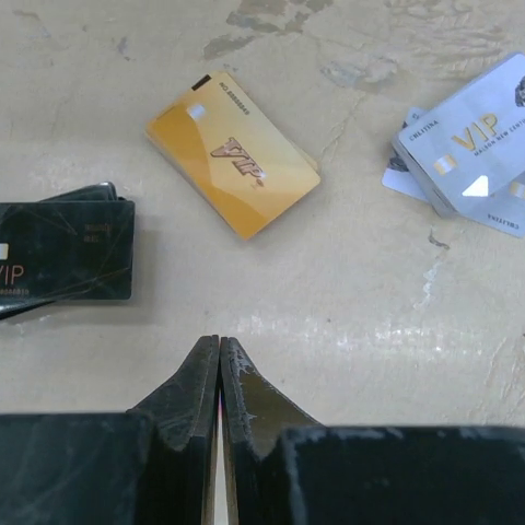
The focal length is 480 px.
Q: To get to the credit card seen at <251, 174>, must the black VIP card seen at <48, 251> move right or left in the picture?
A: Right.
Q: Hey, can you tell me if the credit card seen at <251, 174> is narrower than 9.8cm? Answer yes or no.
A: Yes.
